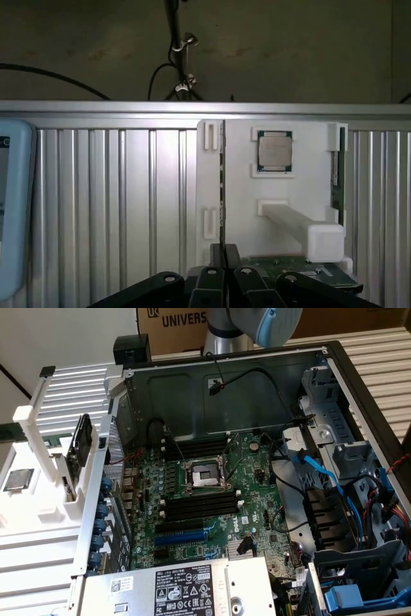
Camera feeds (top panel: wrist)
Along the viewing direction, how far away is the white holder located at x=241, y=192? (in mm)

Depth: 330 millimeters.

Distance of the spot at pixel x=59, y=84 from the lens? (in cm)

115.8 centimeters, roughly.

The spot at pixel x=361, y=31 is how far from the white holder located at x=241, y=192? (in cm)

About 135.1 centimeters.

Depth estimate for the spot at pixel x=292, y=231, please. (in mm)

Looks like 219 millimeters.

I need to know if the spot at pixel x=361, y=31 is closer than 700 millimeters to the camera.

No

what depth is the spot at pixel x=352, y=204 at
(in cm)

It's about 34.9 centimeters away.

